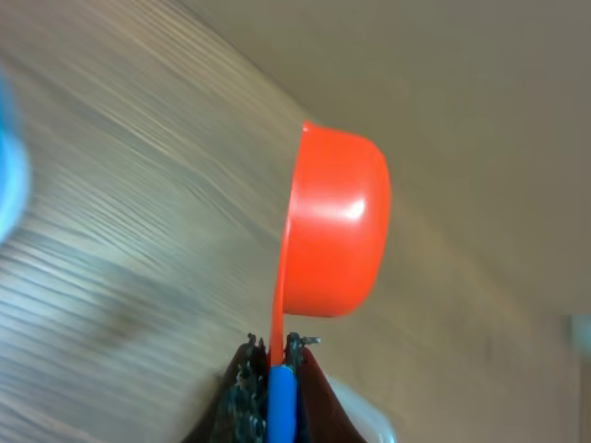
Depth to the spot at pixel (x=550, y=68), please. about 0.339 metres
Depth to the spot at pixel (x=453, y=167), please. about 0.457 metres
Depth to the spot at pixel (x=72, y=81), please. about 0.332 metres
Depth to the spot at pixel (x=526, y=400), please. about 0.528 metres
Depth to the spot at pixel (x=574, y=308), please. about 0.610 metres
